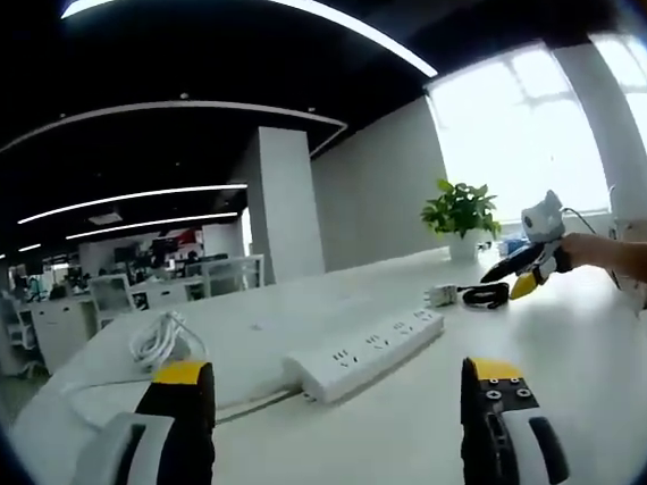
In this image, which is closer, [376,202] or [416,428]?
[416,428]

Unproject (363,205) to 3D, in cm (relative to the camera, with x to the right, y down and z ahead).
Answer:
(50.2, -47.0, 296.4)

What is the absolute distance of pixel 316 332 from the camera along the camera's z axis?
37.0 cm

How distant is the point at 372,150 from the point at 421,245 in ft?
4.306

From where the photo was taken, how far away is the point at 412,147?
7.789ft

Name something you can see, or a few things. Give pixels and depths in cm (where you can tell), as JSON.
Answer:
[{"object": "power strip", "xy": [367, 352], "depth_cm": 21.9}, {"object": "white desk", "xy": [594, 352]}]

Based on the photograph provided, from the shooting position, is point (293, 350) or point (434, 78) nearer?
point (293, 350)

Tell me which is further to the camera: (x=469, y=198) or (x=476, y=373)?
(x=469, y=198)

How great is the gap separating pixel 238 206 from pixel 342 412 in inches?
189.98

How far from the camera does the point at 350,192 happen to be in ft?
10.233

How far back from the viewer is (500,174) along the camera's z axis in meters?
1.688

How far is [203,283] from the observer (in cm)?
136.3

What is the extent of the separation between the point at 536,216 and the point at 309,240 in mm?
2637

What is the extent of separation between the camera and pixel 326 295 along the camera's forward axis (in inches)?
25.30

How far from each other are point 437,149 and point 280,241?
1.973m

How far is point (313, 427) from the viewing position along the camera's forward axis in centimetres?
14.5

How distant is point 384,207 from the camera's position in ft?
8.956

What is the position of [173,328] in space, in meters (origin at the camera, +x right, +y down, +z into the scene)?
(-0.242, 0.134, 0.313)
